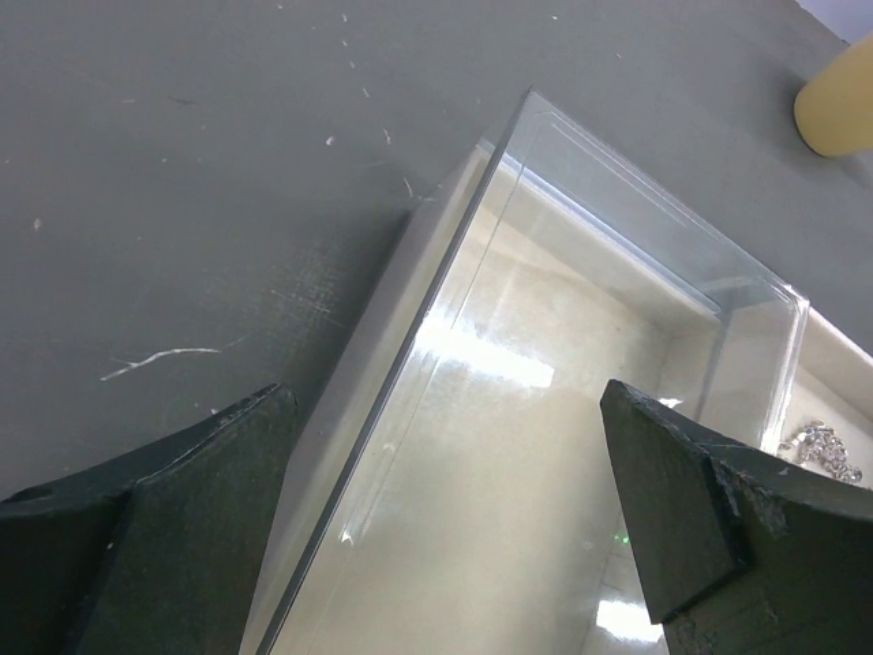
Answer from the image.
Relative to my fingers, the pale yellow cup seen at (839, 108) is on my right.
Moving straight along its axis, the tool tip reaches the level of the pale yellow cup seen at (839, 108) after 0.28 m.
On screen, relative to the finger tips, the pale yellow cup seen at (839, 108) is higher.
